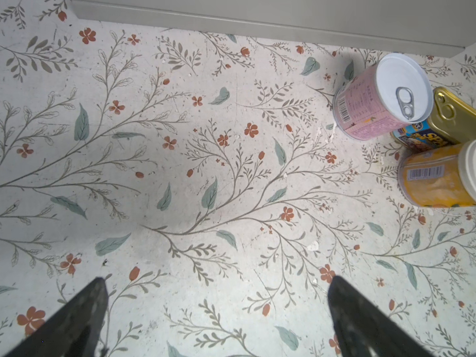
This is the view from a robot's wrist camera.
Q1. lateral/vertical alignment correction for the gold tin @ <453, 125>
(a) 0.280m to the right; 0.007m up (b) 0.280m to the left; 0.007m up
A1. a

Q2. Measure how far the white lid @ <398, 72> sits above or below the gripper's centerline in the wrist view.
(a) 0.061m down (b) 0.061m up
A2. b

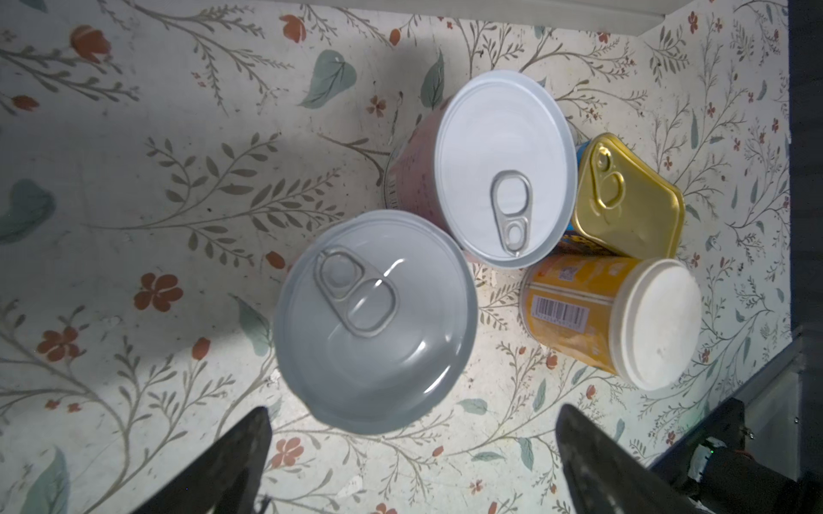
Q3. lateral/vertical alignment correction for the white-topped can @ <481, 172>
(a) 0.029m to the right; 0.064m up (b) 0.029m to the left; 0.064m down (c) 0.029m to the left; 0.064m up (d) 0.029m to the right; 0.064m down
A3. a

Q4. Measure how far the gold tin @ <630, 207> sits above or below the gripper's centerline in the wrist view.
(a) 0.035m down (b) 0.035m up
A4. b

